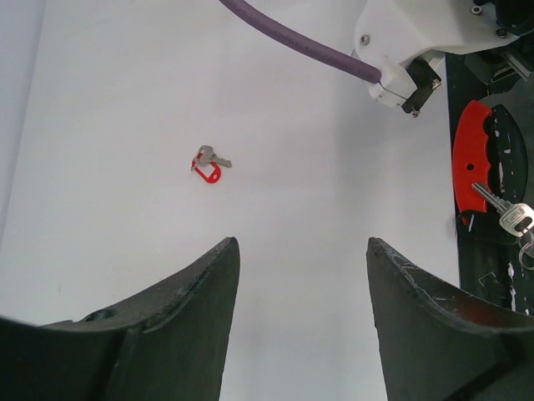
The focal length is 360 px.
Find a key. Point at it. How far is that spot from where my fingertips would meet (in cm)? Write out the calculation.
Where the fingertips would meet: pixel (302, 244), depth ≈ 14.9 cm
Key: pixel (519, 217), depth ≈ 27.2 cm
Forward = object depth - fingertip depth = 27.2 - 14.9 = 12.3 cm
Right of the fingertips ≈ 16.4 cm
Down from the fingertips ≈ -0.6 cm
Total distance = √(forward² + right² + down²) = √(12.3² + 16.4² + (-0.6)²) = 20.5 cm
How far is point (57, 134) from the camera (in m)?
0.58
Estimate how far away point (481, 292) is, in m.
0.28
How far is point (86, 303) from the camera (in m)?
0.47
